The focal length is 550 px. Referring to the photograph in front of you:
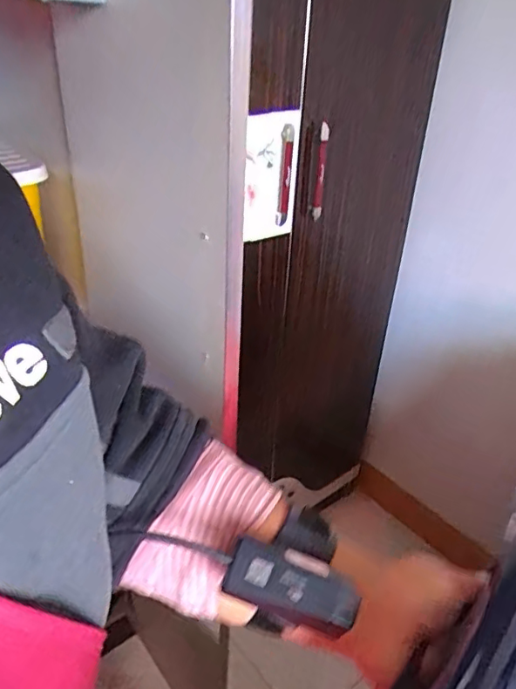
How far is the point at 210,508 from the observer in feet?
1.082

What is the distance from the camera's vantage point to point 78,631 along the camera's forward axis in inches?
8.09

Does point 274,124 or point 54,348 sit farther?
point 274,124

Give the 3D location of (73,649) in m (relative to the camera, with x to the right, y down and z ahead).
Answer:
(-0.068, 0.112, 0.202)

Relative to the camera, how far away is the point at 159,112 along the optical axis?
510 mm

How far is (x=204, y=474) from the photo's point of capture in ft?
1.109

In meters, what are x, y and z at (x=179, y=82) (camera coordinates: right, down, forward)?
(-0.067, -0.223, 0.469)

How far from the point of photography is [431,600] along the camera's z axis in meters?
0.329

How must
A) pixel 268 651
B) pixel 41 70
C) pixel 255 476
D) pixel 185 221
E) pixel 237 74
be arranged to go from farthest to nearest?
1. pixel 268 651
2. pixel 41 70
3. pixel 185 221
4. pixel 237 74
5. pixel 255 476

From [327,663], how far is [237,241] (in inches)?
41.86

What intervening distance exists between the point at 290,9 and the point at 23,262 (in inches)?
28.17

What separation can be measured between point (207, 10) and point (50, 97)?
0.327 m

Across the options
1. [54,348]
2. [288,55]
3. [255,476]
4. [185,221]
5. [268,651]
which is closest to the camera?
[54,348]

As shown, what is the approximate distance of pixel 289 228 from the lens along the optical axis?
943mm

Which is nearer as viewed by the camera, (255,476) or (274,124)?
(255,476)

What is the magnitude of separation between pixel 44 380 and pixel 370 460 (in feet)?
4.513

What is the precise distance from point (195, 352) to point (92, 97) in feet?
0.984

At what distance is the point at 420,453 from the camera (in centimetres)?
137.0

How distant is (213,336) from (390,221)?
2.365 feet

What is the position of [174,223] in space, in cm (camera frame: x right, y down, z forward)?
(-8.2, -11.8, 53.8)

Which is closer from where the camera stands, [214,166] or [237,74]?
[237,74]

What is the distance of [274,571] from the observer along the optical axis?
0.287 meters

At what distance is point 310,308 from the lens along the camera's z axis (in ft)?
3.450
